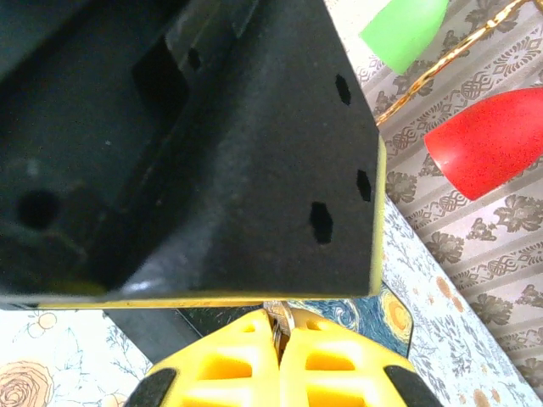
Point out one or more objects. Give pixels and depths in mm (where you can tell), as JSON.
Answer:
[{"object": "key", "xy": [280, 315], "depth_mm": 85}, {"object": "red glass", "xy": [484, 144]}, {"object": "green glass", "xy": [403, 30]}]

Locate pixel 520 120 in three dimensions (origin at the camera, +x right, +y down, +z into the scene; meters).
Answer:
(0.215, -0.072, 0.285)

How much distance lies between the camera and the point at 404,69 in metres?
0.446

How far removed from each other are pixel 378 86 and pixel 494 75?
17.7 cm

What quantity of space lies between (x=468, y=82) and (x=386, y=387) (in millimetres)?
592

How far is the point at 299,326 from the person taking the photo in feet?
0.265

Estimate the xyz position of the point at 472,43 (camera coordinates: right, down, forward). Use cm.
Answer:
(20.2, -16.3, 33.4)

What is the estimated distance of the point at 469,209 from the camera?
580 millimetres

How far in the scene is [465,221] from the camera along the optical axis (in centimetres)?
58.9

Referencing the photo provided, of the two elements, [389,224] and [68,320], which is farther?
[389,224]

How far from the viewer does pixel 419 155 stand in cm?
59.8

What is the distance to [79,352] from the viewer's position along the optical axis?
0.221 metres

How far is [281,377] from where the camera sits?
2.42 inches

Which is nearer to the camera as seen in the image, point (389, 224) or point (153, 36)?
point (153, 36)

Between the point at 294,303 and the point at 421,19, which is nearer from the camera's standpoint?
the point at 294,303

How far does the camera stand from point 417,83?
37.2cm

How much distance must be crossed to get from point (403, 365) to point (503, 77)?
584mm

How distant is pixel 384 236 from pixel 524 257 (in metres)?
0.244
